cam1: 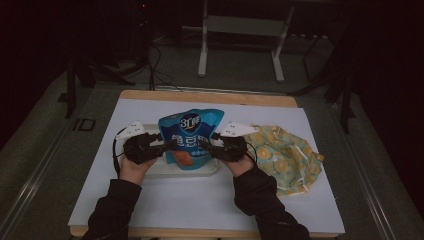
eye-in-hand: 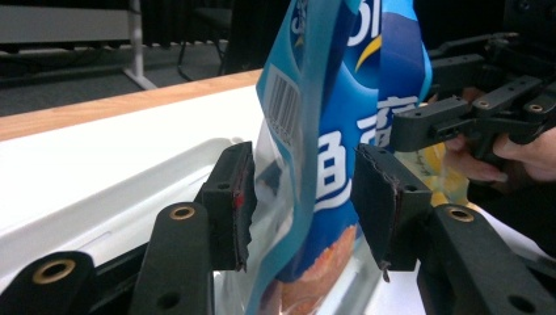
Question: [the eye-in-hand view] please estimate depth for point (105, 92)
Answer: 153.8cm

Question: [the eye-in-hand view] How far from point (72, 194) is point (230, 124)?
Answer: 20.9cm

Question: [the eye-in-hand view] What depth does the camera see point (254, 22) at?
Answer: 144.3cm

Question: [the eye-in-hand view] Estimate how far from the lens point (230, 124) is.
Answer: 40.3cm

